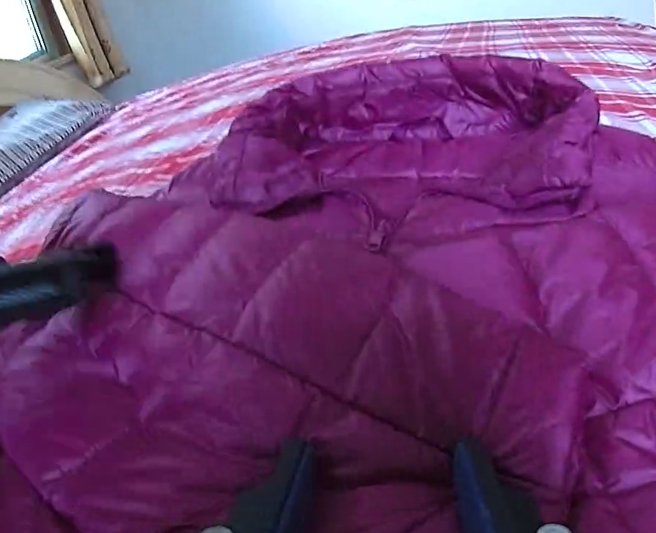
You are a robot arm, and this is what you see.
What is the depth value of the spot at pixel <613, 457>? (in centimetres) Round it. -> 10 cm.
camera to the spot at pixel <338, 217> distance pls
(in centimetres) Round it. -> 24 cm.
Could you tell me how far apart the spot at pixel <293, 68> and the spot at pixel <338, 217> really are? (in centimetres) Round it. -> 68 cm.
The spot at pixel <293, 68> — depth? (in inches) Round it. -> 32 in.
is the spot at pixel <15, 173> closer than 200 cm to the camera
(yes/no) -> Yes.
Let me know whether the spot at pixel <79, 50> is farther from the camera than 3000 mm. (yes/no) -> No.
